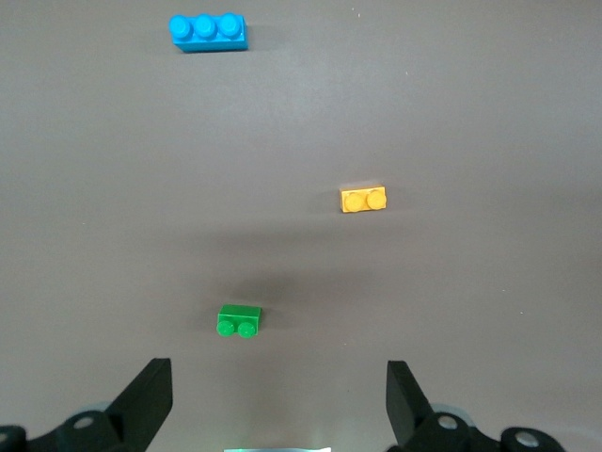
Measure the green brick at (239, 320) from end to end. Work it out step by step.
Real size ≈ 6.4 cm
Opposite edges: (217, 319), (258, 322)
Apparent size = √((258 - 217)² + (322 - 319)²) = 41 px
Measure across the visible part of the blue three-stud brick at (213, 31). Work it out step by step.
Real size ≈ 9.5 cm
Opposite edges: (171, 34), (246, 30)
Apparent size = √((246 - 171)² + (34 - 30)²) = 75 px
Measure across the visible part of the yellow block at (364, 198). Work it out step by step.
Real size ≈ 6.4 cm
Opposite edges: (341, 201), (386, 196)
Apparent size = √((386 - 341)² + (201 - 196)²) = 45 px
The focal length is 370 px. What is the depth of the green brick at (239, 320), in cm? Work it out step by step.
Depth = focal length · real size / apparent size = 370 · 6.4 / 41 = 57.8 cm
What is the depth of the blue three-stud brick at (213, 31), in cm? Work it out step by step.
Depth = focal length · real size / apparent size = 370 · 9.5 / 75 = 46.9 cm
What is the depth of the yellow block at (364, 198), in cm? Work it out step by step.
Depth = focal length · real size / apparent size = 370 · 6.4 / 45 = 52.6 cm
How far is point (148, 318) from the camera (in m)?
0.603
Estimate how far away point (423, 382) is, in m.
0.637
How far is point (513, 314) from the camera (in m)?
0.610
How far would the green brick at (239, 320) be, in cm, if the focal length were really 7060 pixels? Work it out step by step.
Depth = focal length · real size / apparent size = 7060 · 6.4 / 41 = 1102.0 cm
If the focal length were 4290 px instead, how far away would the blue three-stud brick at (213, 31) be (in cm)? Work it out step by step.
Depth = focal length · real size / apparent size = 4290 · 9.5 / 75 = 543.4 cm
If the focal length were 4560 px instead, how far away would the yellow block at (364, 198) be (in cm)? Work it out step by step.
Depth = focal length · real size / apparent size = 4560 · 6.4 / 45 = 648.5 cm
